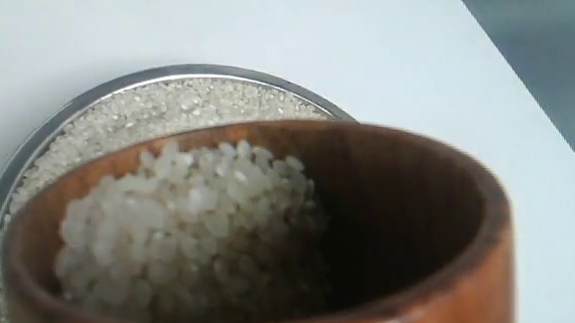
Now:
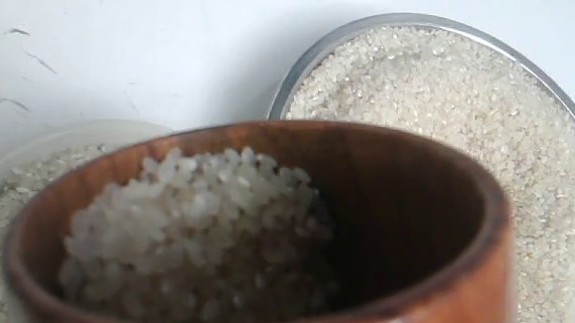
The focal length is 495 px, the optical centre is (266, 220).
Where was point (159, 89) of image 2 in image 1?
out of view
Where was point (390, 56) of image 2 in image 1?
[129, 124]
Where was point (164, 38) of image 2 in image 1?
out of view
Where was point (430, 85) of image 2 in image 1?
hidden
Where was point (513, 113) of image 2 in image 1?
hidden
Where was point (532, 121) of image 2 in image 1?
hidden
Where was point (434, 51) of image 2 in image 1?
[183, 106]
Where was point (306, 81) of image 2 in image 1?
[29, 173]
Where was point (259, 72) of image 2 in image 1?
[0, 164]
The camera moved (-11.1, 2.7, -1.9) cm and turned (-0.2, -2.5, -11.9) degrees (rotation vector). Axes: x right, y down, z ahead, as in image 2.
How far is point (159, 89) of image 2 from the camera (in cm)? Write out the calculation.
Same point in image 1: out of view, so can't triangulate
Depth by eye ≈ 25.6 cm
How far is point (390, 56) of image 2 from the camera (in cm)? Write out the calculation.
Same point in image 1: (129, 124)
Lens distortion: small
With the camera's turn undone = (129, 124) rotated by (0.2, 2.5, 11.9) degrees = (174, 99)
Shift in x = 174 - 390 = -216 px
Pixels from centre = 174 - 266 = -92 px
Depth = (focal length · move right - pixels from centre · move ahead) / shift = (495 · (-11.1) - (-92) · (-1.9)) / (-216) = (-5494.5 - 174.8) / (-216) = -5669.3 / (-216) = 26.2 cm
